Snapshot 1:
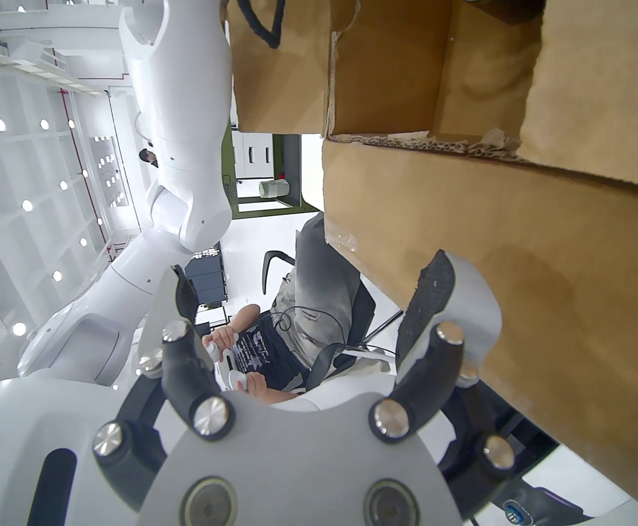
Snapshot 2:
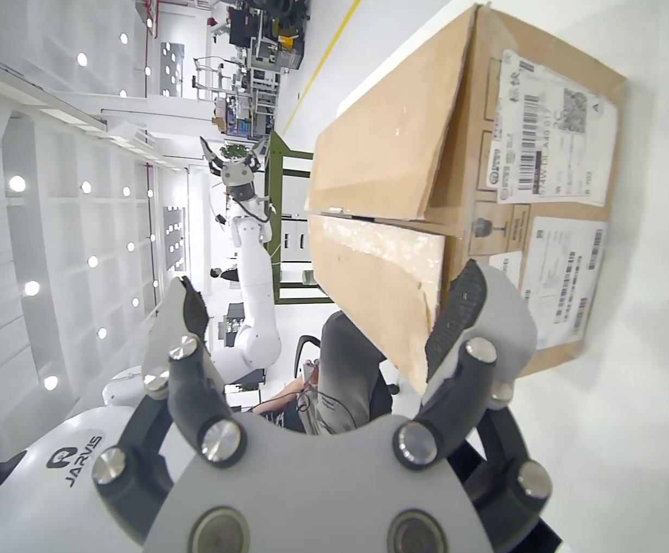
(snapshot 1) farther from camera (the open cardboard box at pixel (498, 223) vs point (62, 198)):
point (62, 198)
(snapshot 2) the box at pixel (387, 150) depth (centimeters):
20.3
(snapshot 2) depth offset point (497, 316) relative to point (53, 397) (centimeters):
-376.3
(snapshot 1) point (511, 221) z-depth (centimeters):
11.0
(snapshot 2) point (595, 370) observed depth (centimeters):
21.5
